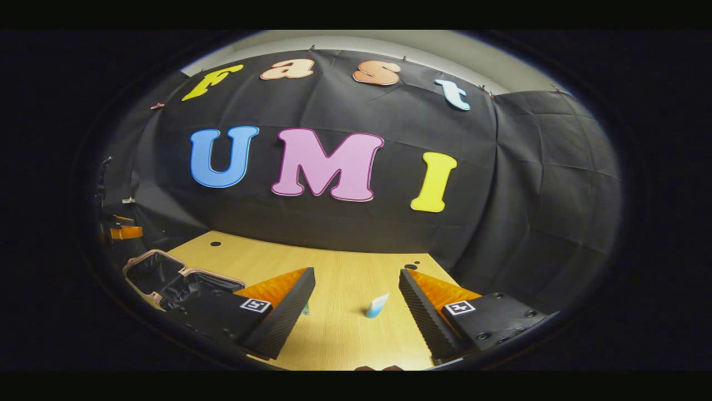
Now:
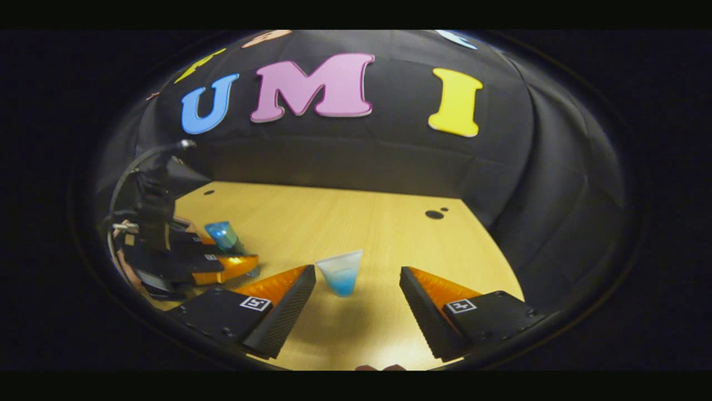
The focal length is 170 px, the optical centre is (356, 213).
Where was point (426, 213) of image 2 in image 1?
[405, 266]
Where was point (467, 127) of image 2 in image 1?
[437, 206]
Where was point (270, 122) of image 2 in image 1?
[290, 197]
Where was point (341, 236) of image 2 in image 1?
[356, 291]
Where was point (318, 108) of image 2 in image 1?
[333, 192]
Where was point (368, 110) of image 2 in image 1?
[370, 197]
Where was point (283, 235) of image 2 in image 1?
[317, 292]
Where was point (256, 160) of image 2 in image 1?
[268, 222]
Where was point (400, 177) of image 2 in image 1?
[384, 243]
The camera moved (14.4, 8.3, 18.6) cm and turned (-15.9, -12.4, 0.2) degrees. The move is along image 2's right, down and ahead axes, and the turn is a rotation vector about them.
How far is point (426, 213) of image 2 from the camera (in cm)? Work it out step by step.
In image 1: (405, 266)
Lens distortion: too large to triangulate
Depth ≈ 44.8 cm
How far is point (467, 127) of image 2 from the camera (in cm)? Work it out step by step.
In image 1: (437, 206)
Lens distortion: too large to triangulate
Depth ≈ 35.8 cm
